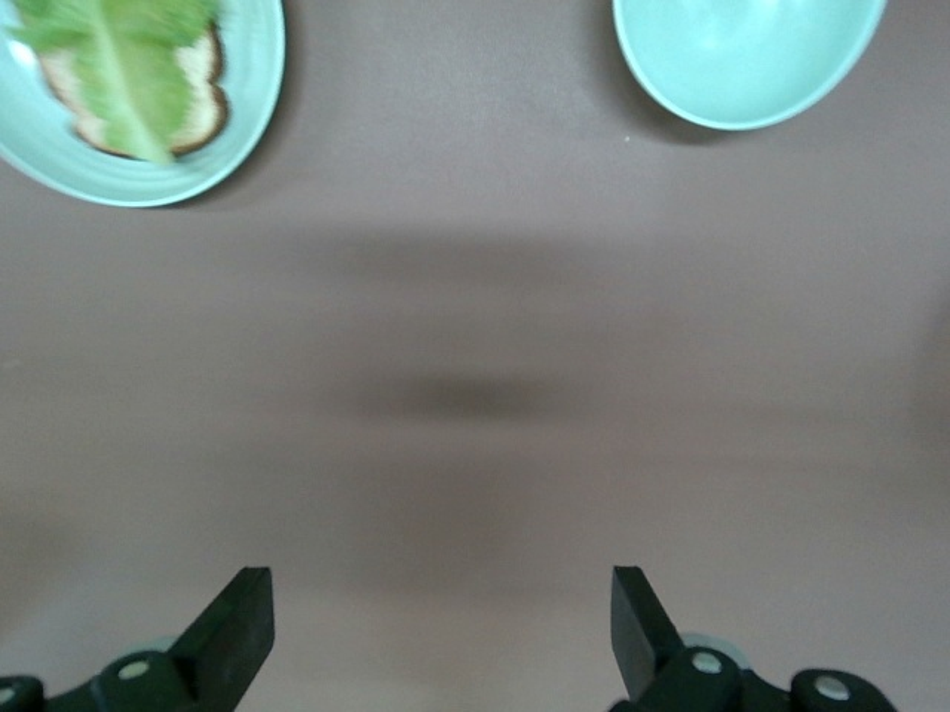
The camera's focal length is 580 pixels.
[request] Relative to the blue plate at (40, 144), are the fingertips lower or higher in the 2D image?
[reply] lower
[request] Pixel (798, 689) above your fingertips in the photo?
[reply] no
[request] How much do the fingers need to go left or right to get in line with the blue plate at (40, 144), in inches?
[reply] left 10 in
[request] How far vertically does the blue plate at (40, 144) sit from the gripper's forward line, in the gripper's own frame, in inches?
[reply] up 7 in
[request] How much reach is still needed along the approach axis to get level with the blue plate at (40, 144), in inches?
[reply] around 8 in
